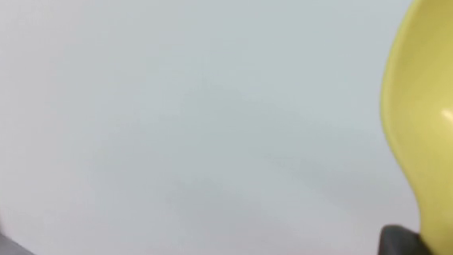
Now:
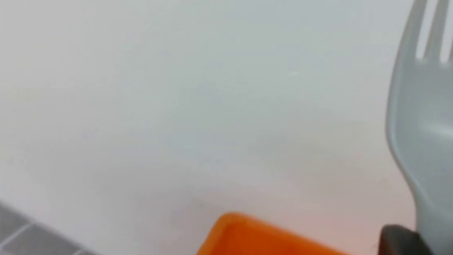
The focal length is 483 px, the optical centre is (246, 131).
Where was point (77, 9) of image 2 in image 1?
[135, 174]
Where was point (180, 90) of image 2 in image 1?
[207, 227]
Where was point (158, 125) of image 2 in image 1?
[196, 250]
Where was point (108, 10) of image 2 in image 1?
[154, 175]
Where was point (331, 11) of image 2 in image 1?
[296, 180]
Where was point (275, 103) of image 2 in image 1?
[271, 238]
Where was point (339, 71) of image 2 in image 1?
[309, 218]
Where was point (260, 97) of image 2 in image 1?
[261, 234]
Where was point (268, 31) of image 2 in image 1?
[258, 191]
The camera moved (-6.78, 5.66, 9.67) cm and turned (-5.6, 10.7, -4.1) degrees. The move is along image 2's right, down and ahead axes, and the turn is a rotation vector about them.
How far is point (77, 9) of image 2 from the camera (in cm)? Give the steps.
Same point in image 1: (135, 174)
Lens distortion: small
Without the rotation = (135, 174) rotated by (5.6, -10.7, 4.1) degrees = (34, 116)
Shift in y = 116 - 9 = 107 px
Pixels from centre = 116 - 131 = -15 px
Depth = (focal length * move down - pixels from centre * move ahead) / shift = (483 * 5.66 - (-15) * 9.67) / 107 = (2733.78 - (-145.05)) / 107 = 2878.83 / 107 = 26.9 cm
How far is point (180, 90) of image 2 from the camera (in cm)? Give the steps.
Same point in image 1: (207, 227)
Lens distortion: small
Without the rotation = (207, 227) rotated by (5.6, -10.7, 4.1) degrees = (110, 175)
Shift in y = 175 - 90 = 85 px
Pixels from centre = 175 - 131 = 44 px
Depth = (focal length * move down - pixels from centre * move ahead) / shift = (483 * 5.66 - 44 * 9.67) / 85 = (2733.78 - 425.48) / 85 = 2308.3 / 85 = 27.2 cm
